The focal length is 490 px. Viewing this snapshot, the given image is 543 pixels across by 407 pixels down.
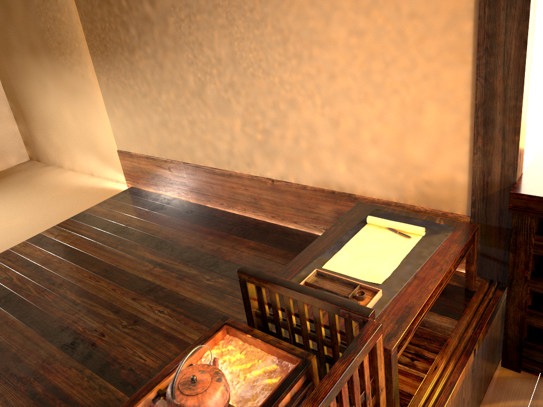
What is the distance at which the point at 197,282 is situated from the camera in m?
2.68

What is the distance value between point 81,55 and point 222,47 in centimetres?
160

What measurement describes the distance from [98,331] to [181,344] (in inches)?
18.5

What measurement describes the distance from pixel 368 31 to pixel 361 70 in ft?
0.60

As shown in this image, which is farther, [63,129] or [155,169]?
[63,129]

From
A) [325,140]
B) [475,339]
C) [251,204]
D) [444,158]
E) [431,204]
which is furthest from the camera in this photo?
[251,204]

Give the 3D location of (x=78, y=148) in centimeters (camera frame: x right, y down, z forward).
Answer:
(-178, -51, 446)

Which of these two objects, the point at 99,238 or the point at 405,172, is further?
the point at 99,238

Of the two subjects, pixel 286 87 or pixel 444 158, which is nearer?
pixel 444 158

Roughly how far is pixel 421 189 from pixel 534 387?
106 centimetres

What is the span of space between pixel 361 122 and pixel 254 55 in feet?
2.37

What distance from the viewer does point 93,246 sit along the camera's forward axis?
3205 mm

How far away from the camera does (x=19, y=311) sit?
8.74 ft

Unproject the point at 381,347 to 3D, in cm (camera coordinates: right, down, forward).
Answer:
(34, 44, 150)

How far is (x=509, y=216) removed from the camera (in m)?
2.16

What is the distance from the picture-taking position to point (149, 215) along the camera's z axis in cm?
351

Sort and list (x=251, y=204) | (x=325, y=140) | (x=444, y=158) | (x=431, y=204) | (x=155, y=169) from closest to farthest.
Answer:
1. (x=444, y=158)
2. (x=431, y=204)
3. (x=325, y=140)
4. (x=251, y=204)
5. (x=155, y=169)

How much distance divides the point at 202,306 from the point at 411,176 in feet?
4.03

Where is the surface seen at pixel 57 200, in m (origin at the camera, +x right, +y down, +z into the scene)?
(-1.81, -0.02, 4.11)

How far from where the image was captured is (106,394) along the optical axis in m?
2.04

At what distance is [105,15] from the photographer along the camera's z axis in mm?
3313

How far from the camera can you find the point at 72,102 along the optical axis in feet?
13.7

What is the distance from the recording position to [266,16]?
2.50 metres
